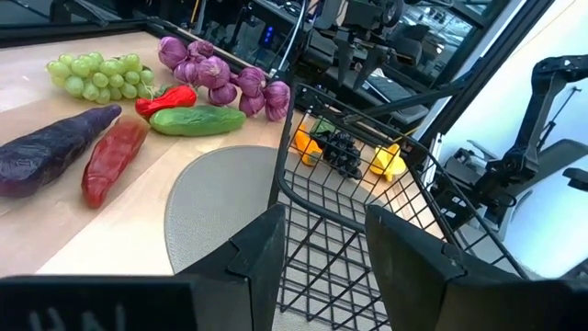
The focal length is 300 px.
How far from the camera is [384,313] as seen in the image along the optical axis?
33.4cm

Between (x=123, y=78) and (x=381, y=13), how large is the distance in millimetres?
400

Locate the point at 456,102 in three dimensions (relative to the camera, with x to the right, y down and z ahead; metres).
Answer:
(0.376, -0.152, 0.699)

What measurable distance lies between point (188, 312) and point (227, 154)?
1.449 feet

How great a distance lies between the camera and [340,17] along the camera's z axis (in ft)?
1.73

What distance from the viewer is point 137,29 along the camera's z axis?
2.276 feet

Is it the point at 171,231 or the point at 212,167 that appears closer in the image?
the point at 171,231

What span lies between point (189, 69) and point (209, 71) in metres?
0.05

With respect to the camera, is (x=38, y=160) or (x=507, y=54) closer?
(x=38, y=160)

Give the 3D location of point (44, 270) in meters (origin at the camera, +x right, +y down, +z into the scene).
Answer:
(-0.172, 0.071, 0.200)

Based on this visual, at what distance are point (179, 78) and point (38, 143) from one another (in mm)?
311

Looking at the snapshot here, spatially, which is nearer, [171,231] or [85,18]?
[171,231]

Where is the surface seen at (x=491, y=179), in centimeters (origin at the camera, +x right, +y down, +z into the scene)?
(54.1, 3.6, 81.8)

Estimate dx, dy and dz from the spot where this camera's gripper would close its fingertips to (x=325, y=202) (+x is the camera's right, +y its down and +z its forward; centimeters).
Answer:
(3.5, 3.7, 35.6)

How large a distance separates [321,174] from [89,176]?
34.9cm

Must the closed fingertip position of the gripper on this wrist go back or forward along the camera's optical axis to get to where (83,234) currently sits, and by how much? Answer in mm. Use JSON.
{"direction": "forward", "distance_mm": 126}

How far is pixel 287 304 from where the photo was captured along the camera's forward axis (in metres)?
0.28

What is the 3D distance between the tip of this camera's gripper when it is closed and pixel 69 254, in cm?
21.4

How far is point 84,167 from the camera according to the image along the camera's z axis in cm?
29.4

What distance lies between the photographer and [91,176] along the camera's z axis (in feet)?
0.86

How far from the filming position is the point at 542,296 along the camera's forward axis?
0.119ft

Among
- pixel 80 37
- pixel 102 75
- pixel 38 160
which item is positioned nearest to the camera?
pixel 38 160

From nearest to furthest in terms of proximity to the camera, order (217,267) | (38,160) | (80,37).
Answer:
1. (217,267)
2. (38,160)
3. (80,37)

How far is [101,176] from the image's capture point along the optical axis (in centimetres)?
26.6

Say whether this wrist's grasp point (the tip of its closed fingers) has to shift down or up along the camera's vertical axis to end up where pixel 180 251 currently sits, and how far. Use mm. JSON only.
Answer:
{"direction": "down", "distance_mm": 58}

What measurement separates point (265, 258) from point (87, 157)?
316 millimetres

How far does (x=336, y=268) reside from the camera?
363 millimetres
